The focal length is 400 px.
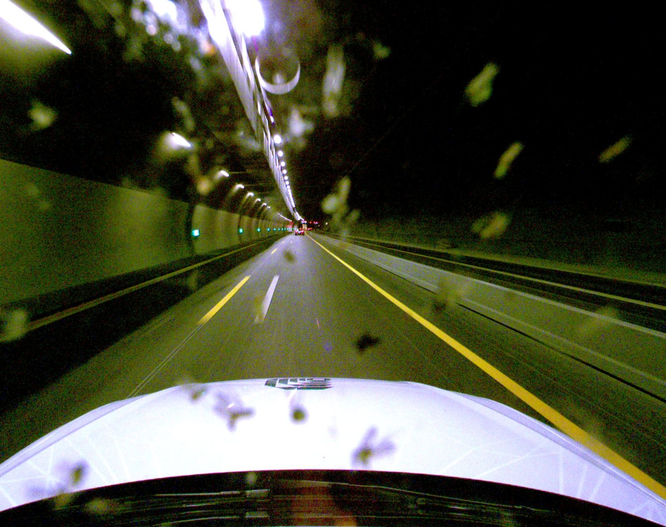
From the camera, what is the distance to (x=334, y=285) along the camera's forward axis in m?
10.4

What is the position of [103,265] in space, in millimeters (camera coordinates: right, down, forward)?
(-7285, 71, 12079)

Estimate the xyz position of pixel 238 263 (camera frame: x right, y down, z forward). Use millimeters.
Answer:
(-4246, -23, 17419)

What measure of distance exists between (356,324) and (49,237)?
8296 millimetres

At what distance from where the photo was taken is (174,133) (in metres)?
14.2

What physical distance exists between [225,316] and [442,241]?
74.5 feet

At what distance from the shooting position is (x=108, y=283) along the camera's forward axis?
34.9ft

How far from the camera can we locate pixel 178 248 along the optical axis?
65.6 feet

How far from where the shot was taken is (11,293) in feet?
25.9

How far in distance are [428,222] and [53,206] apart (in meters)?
27.9

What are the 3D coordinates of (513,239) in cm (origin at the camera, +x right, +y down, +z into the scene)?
(862, -120, 2052)

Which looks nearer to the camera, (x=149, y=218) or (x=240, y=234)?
(x=149, y=218)

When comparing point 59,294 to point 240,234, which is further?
point 240,234

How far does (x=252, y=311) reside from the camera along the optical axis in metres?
7.33

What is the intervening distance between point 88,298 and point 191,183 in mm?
12877

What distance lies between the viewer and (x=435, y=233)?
3130 cm

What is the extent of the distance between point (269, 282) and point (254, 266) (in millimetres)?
5025

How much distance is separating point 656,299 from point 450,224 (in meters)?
20.3

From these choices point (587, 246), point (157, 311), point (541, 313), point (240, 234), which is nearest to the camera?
point (541, 313)

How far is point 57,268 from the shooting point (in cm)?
965

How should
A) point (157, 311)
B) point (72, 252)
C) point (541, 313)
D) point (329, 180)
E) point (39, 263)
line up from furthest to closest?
1. point (329, 180)
2. point (72, 252)
3. point (39, 263)
4. point (157, 311)
5. point (541, 313)

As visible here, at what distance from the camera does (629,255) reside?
1363cm

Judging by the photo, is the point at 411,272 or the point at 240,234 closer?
the point at 411,272
